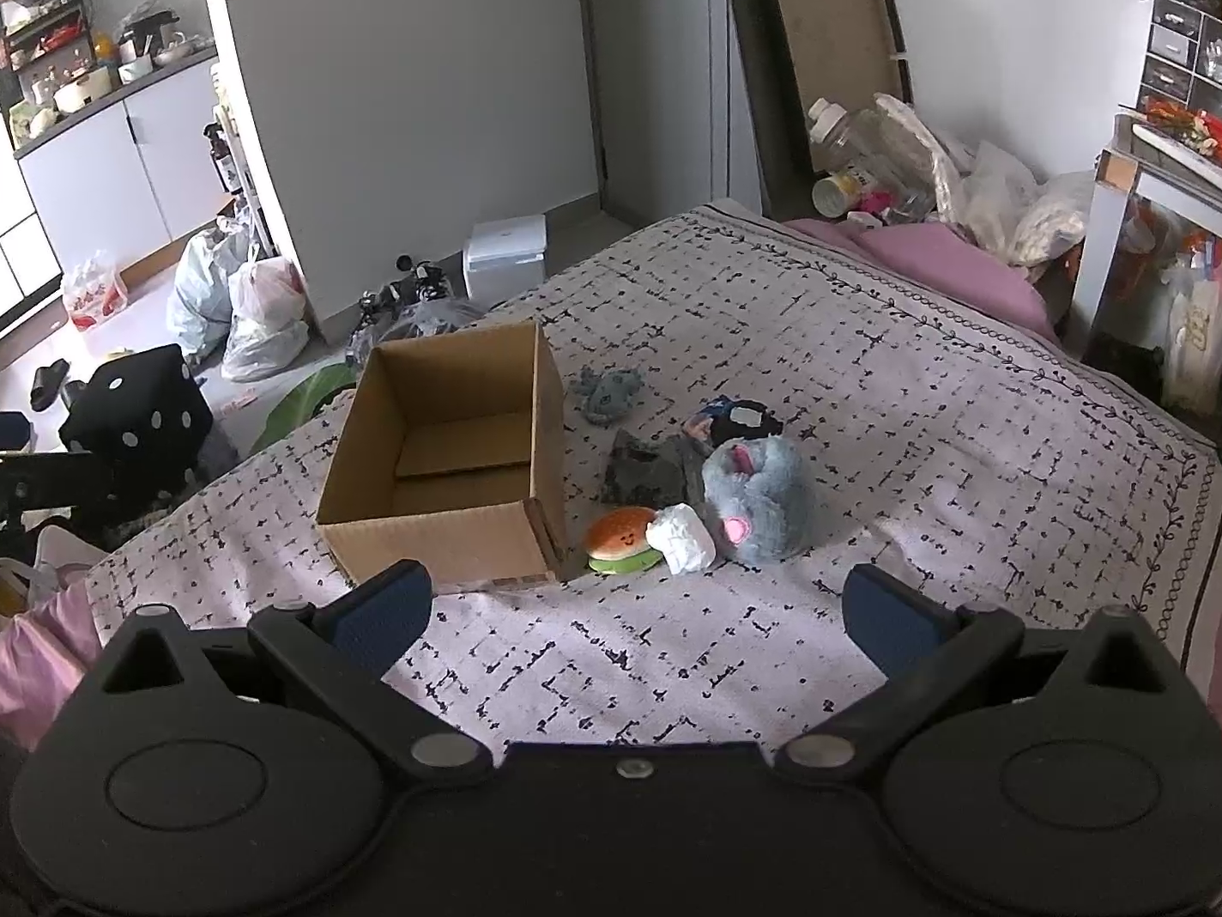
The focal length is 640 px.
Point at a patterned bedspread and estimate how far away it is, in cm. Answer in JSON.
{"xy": [976, 464], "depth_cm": 48.3}
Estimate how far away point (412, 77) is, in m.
1.317
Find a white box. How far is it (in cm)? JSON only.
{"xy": [505, 255], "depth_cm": 148.6}
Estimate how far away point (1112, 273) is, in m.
0.607
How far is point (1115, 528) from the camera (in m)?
0.409
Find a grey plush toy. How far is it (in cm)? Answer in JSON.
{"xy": [757, 483], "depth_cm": 41.0}
